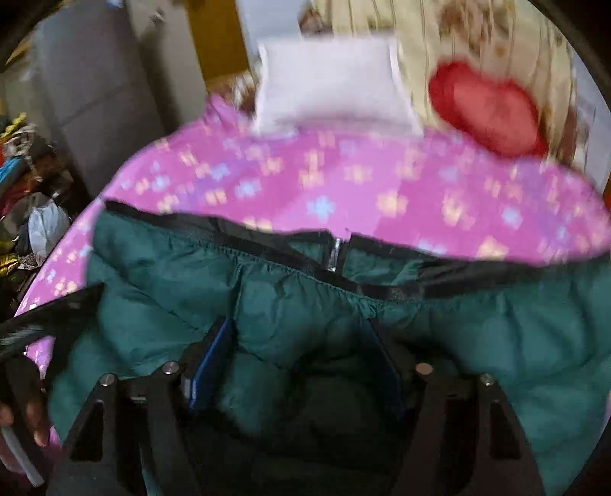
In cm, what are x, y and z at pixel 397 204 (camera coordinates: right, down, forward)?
(13.5, -7.5, 28.2)

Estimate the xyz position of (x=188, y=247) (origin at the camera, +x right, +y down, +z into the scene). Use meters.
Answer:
(-0.071, -0.009, 0.144)

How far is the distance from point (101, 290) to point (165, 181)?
1.203 ft

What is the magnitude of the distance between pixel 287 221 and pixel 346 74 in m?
0.44

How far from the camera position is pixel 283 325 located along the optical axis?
0.409 feet

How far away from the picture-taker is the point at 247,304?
13.0 cm

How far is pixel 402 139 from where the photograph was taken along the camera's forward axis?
426 mm

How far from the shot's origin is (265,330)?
126mm

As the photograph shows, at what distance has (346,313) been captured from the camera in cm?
12.6

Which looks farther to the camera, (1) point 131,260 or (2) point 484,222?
(2) point 484,222

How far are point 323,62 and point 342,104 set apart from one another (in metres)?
0.15

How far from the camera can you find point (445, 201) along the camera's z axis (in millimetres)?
275

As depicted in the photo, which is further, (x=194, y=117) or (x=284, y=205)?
(x=194, y=117)

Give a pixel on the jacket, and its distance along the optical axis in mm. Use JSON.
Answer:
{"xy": [198, 282], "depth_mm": 135}

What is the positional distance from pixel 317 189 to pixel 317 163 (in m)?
0.09

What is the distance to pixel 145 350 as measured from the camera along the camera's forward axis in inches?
4.65

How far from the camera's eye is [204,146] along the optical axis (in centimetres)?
51.4

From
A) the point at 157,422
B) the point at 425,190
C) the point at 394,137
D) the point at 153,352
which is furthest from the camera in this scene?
the point at 394,137
